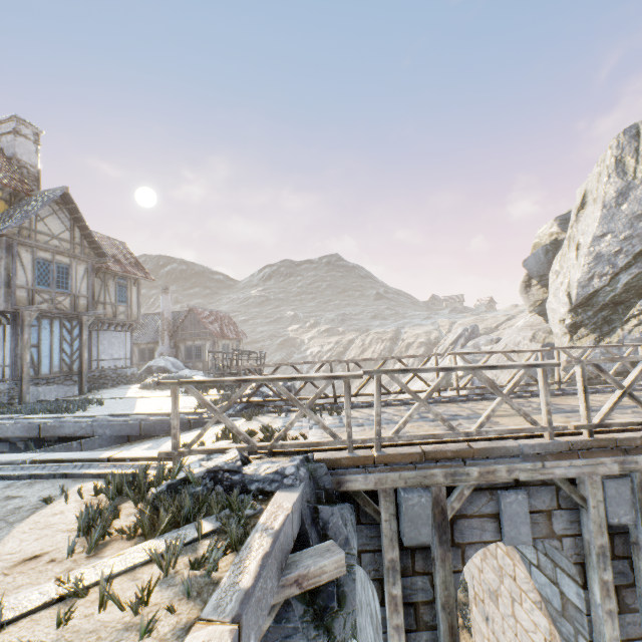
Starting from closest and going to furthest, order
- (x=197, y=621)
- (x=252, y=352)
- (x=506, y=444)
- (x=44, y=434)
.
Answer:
(x=197, y=621)
(x=506, y=444)
(x=44, y=434)
(x=252, y=352)

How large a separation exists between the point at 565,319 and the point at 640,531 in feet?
61.4

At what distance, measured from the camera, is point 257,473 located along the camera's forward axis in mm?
4043

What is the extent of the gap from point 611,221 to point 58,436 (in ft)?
85.2

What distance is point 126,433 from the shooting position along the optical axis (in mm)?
8672

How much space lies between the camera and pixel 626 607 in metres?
4.71

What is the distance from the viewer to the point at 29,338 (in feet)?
44.9

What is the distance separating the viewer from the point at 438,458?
4645mm

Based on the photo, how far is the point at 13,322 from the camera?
13625mm

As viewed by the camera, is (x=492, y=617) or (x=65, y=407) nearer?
(x=492, y=617)

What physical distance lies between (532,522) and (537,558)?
1673 millimetres

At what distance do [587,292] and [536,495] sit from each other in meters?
18.3

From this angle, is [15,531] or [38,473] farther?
[38,473]

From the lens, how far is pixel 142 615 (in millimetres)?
2021

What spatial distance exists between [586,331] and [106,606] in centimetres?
2355

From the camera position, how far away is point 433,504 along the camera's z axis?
14.9ft

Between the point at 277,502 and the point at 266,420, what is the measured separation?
13.0 feet

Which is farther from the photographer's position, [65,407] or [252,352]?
[252,352]

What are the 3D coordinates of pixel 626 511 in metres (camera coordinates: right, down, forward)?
(4.43, 2.76, 4.65)

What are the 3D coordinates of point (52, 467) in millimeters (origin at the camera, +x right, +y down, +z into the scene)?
(-4291, 2350, 5133)

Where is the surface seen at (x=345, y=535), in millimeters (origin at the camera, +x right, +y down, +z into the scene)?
(305, 2661, 3988)

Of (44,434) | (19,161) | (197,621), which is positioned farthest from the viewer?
(19,161)

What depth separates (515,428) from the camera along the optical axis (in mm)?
4754
